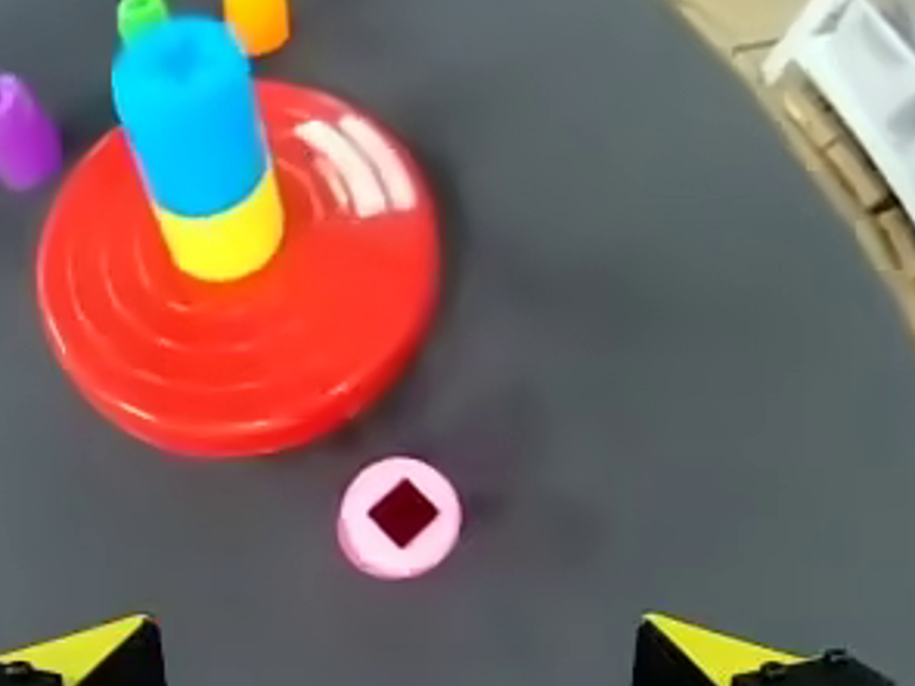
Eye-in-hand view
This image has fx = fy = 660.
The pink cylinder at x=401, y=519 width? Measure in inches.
I'd say 1.4 inches.
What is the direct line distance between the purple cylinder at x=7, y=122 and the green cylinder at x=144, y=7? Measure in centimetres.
The distance is about 8.3 centimetres.
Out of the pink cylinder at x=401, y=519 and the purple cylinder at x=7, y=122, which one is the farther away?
Farther: the purple cylinder
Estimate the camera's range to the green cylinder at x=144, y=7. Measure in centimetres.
Somewhere near 24.7 centimetres.
